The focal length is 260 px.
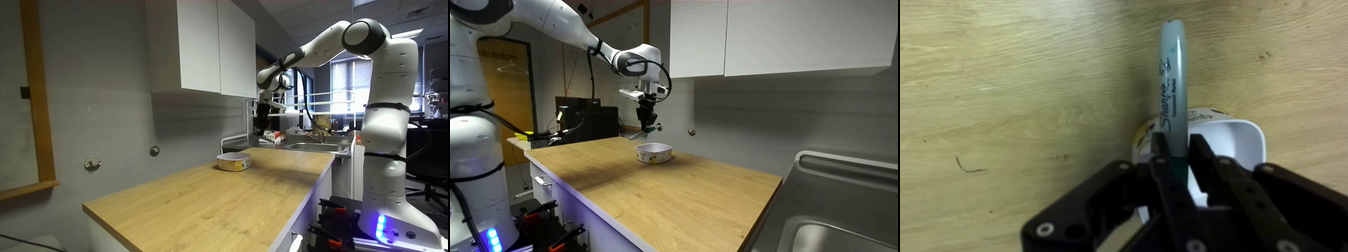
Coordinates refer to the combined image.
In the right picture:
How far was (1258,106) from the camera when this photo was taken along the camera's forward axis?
38.2 cm

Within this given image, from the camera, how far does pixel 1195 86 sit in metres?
0.350

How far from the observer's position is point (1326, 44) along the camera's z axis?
36.3cm

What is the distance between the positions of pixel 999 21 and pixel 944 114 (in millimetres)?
127

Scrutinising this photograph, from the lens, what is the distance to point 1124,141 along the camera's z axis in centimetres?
36.2

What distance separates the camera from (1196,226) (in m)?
0.078

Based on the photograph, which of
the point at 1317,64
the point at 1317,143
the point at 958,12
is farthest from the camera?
the point at 1317,143

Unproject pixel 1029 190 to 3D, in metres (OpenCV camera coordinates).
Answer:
(-0.136, 0.090, 0.365)

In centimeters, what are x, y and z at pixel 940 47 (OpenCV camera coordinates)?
(-19.7, -8.4, 27.5)

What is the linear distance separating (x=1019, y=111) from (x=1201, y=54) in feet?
0.797

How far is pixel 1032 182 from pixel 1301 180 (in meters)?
0.329

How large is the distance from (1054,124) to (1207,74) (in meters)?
0.214

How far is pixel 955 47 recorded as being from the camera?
0.909 feet

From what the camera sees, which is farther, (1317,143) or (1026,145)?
(1317,143)

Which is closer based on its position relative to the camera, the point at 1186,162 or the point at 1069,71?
the point at 1186,162

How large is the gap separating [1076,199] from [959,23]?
0.878 ft

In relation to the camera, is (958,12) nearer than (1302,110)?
Yes

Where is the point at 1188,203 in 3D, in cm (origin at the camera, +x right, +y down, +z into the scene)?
(2.2, 2.7, 9.2)

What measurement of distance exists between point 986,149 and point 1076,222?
28.8cm

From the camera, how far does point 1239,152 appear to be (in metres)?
0.391

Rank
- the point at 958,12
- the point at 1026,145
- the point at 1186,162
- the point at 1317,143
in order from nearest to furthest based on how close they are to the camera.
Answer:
the point at 1186,162
the point at 958,12
the point at 1026,145
the point at 1317,143

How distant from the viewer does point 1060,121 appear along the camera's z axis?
0.333 m

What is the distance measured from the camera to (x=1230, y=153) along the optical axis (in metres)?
0.408
